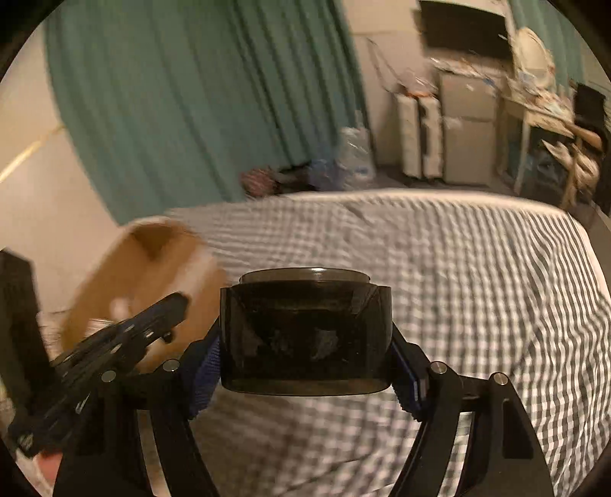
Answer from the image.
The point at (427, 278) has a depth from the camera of 298 millimetres.
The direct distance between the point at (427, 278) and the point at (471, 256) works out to 87 millimetres.
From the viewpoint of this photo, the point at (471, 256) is 294 millimetres away.
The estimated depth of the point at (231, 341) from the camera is 90 millimetres.
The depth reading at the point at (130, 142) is 790 millimetres.
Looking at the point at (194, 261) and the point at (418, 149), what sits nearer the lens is the point at (194, 261).
